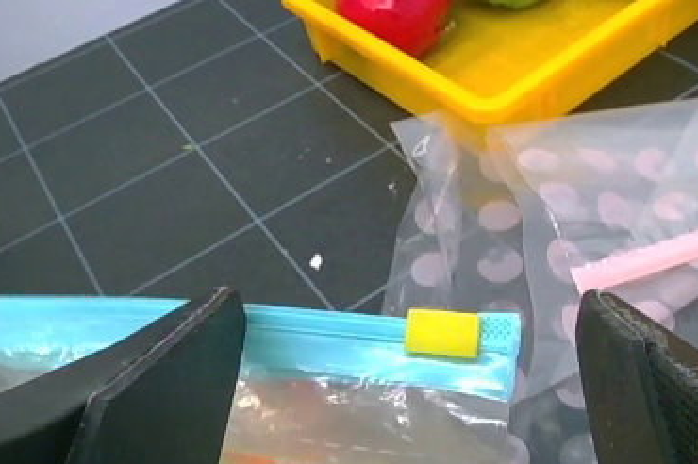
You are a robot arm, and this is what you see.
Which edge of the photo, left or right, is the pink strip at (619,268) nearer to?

Right.

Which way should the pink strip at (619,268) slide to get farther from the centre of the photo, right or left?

Right.

